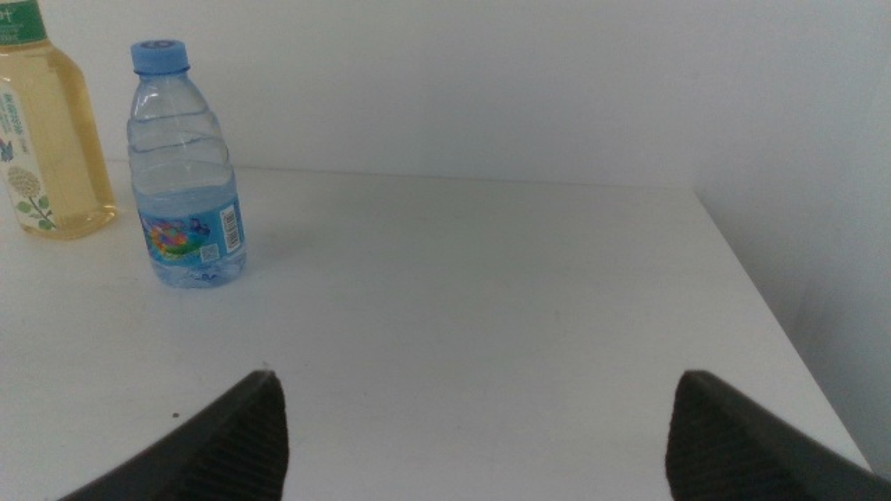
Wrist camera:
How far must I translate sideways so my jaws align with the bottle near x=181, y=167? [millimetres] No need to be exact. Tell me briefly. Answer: Something like 175 mm left.
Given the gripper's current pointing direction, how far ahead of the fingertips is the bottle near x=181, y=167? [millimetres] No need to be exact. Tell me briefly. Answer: About 294 mm.
